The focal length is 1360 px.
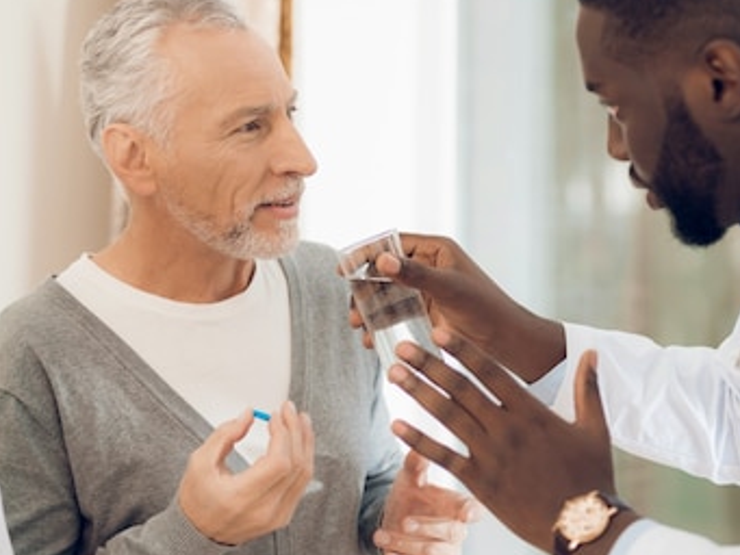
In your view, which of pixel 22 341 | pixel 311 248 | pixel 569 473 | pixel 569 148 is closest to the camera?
pixel 569 473

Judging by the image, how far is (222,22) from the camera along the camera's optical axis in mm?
1799

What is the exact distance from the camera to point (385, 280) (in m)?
1.67

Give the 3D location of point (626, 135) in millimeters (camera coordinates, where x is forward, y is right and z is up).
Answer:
(1298, 241, 134)

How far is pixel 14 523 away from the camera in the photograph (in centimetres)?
158

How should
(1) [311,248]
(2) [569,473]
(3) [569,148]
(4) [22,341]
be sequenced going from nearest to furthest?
(2) [569,473] → (4) [22,341] → (1) [311,248] → (3) [569,148]

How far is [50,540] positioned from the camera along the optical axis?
1.61 meters

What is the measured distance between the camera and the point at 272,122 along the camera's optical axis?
5.83 ft

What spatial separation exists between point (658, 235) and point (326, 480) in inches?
51.9

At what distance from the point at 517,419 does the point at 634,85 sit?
33 centimetres

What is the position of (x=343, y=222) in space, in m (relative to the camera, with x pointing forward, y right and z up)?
(2.93, -0.06, 0.12)

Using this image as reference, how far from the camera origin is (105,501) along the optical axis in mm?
1631

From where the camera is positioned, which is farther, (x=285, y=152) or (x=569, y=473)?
(x=285, y=152)

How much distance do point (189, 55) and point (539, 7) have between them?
4.69ft

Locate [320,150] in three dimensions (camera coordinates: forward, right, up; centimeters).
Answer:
(293, -11, 27)

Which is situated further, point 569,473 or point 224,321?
point 224,321

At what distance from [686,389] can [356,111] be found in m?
1.44

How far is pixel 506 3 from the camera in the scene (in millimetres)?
3051

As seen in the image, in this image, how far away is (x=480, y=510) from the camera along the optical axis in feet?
5.44

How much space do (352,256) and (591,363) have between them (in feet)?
1.68

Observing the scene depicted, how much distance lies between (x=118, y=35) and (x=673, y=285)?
1.42m

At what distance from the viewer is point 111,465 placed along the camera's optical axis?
1620 mm
